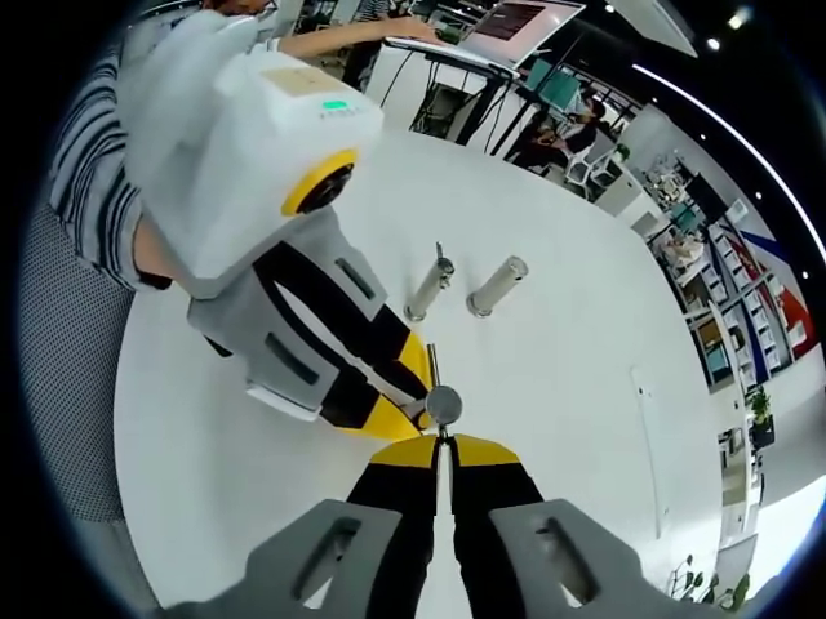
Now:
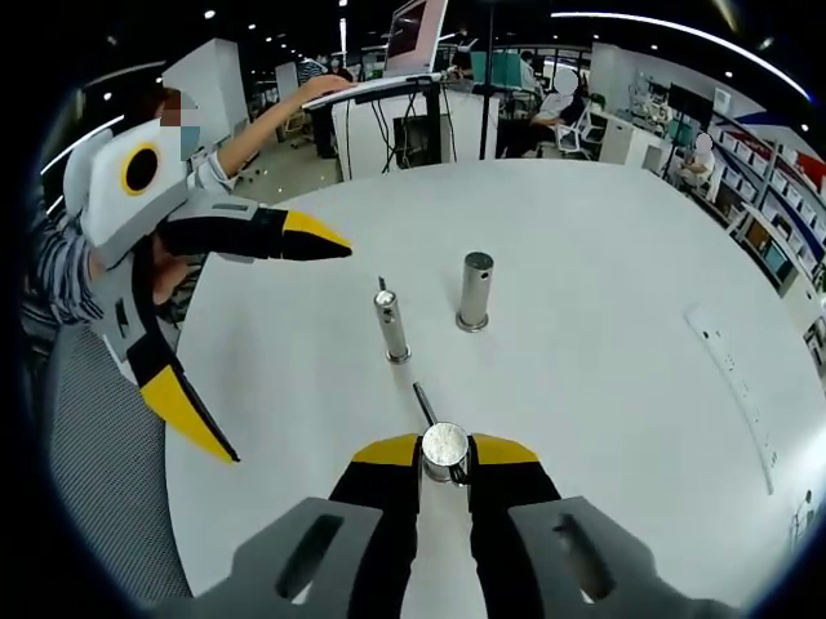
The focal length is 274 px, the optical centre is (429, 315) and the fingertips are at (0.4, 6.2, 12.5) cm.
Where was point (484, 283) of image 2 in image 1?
[512, 284]
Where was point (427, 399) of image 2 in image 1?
[436, 362]
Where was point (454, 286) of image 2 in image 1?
[474, 272]
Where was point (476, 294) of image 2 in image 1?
[499, 289]
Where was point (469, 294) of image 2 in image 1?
[492, 286]
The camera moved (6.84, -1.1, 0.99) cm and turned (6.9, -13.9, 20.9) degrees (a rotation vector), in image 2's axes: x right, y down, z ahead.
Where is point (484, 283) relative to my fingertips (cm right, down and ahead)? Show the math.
Same point in image 1: (512, 284)
Lens distortion: small
With the camera's turn undone = (512, 284) rotated by (-6.9, 13.9, -20.9) degrees = (576, 272)
Parallax in x = 576 - 484 = 92 px
Pixels from centre = 576 - 429 = 147 px
Depth = (focal length × move right - pixels from centre × move ahead) / parallax = (274 × 6.84 - 147 × 0.99) / 92 = (1874.16 - 145.53) / 92 = 1728.63 / 92 = 18.8 cm
Right of the camera = (x - centre x) × depth / focal length = (484 - 429) × 18.8 / 274 = 3.8 cm
Down from the camera = (y - centre y) × depth / focal length = (283 - 315) × 18.8 / 274 = -2.2 cm
From the fingertips = (right, down, depth) - fingertips = (3.8, -2.2, 18.8) - (0.4, 6.2, 12.5) = (3.4, -8.4, 6.3) cm
Between the fingers? no
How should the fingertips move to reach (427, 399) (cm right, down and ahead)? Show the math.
Same point in image 1: (436, 362)
Lens distortion: small
With the camera's turn undone = (436, 362) rotated by (-6.9, 13.9, -20.9) degrees = (528, 380)
Parallax in x = 528 - 427 = 101 px
Pixels from centre = 528 - 429 = 99 px
Depth = (focal length × move right - pixels from centre × move ahead) / parallax = (274 × 6.84 - 99 × 0.99) / 101 = (1874.16 - 98.01) / 101 = 1776.15 / 101 = 17.6 cm
Right of the camera ≈ -0.1 cm
Down from the camera ≈ 5.6 cm
From the fingertips = (right, down, depth) - fingertips = (-0.1, 5.6, 17.6) - (0.4, 6.2, 12.5) = (-0.5, -0.6, 5.1) cm
Between the fingers? no
